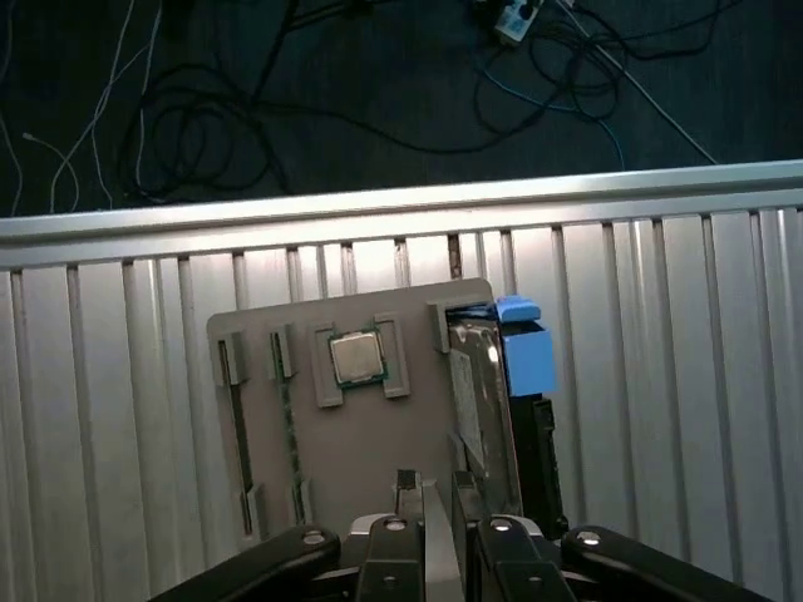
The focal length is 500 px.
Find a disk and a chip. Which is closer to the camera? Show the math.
Disk: pixel (479, 390), depth ≈ 24.9 cm
Chip: pixel (359, 359), depth ≈ 34.9 cm
Depths: 24.9 < 34.9
Closer to the camera: disk
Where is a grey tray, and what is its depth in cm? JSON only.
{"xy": [364, 440], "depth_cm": 36.0}
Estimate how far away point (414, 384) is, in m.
0.361
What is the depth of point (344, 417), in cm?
36.0
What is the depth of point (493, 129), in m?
1.256
